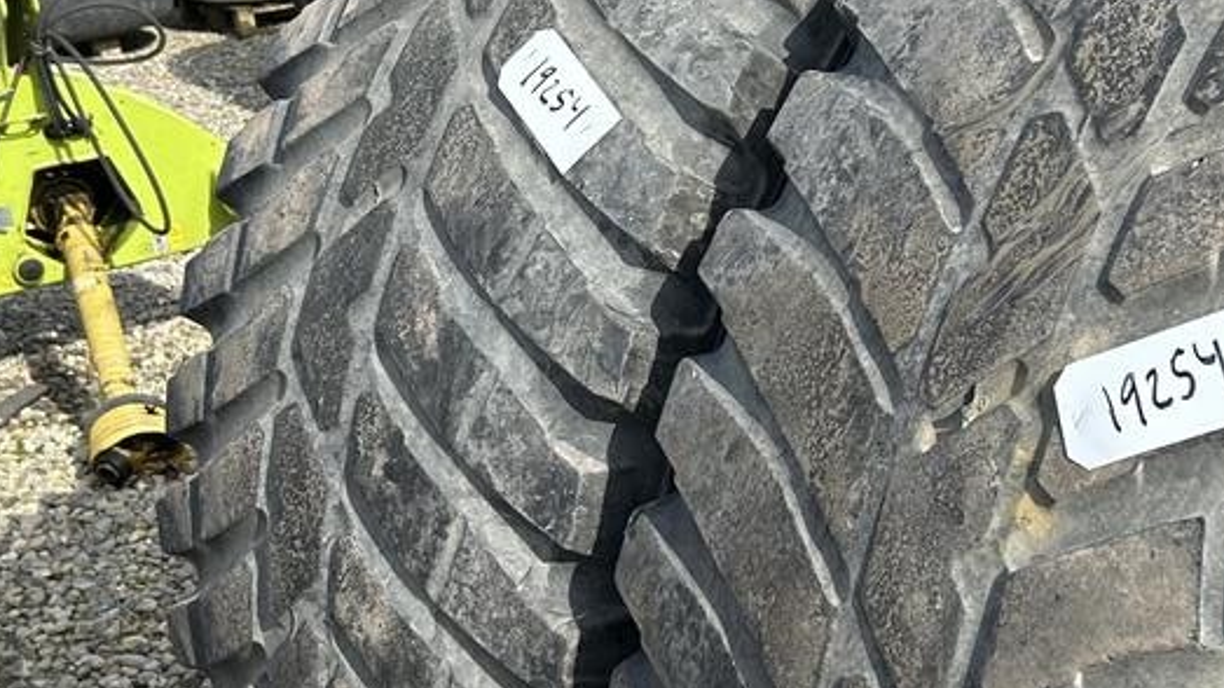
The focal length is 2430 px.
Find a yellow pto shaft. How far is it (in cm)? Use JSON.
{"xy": [108, 356], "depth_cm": 469.0}
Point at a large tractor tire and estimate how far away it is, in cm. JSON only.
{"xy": [534, 310], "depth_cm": 216.2}
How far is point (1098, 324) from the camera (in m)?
1.824
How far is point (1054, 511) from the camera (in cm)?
181.5
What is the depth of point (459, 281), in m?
2.196
